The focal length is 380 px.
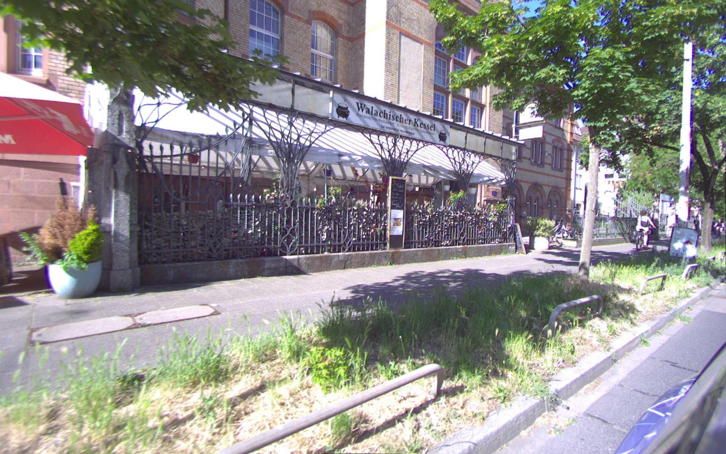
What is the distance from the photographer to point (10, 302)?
4.36m

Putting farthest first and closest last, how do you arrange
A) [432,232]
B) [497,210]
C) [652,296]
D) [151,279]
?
[497,210], [432,232], [652,296], [151,279]

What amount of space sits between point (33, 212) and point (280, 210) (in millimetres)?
5288

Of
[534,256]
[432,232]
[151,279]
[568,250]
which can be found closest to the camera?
[151,279]

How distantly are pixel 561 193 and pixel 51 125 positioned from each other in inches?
1244

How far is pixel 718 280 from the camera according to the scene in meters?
9.43

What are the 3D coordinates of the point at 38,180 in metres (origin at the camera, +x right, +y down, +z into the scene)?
(-6.67, -0.84, 7.83)

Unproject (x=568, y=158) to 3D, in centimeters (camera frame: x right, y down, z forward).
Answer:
(1678, -495, 2998)

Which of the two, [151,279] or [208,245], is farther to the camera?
[208,245]

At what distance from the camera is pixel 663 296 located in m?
6.67

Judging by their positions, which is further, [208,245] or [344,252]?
[344,252]

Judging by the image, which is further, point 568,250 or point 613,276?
point 568,250

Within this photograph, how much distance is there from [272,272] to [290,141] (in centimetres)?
241

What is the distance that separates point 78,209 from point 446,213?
8.35 metres

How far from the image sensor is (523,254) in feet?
38.5

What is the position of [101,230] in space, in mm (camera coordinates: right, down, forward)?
(-3302, 101, 4838)

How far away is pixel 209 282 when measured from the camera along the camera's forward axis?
19.0ft

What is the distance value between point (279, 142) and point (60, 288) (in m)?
3.95

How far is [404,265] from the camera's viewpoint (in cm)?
856

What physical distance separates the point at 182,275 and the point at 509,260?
321 inches

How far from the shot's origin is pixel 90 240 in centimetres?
463

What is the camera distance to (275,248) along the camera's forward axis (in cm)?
719

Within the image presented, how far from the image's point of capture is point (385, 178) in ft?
29.7
